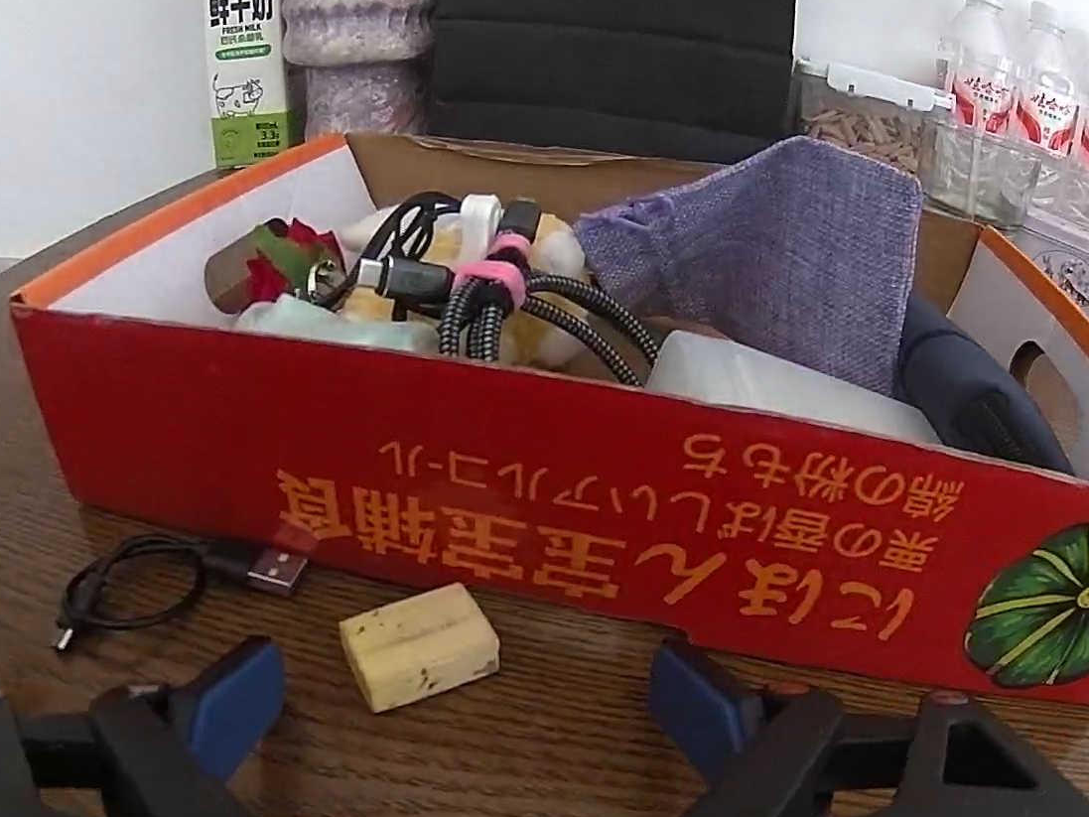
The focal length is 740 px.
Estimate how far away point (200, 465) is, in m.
0.185
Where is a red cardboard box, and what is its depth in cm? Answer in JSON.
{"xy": [758, 534], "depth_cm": 14.6}
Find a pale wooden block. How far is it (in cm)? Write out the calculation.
Location: (433, 641)
Opposite edges: (352, 669), (488, 623)
Size in the image = sqrt((488 - 352)^2 + (669 - 623)^2) = 144 px
Physical size: about 3.2 cm
Depth = focal length * physical size / size in the image = 740 * 3.2 / 144 = 16.4 cm
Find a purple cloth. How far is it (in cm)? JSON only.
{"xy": [792, 251], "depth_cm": 24.2}
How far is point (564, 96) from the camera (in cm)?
47.4
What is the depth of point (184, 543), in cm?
19.6
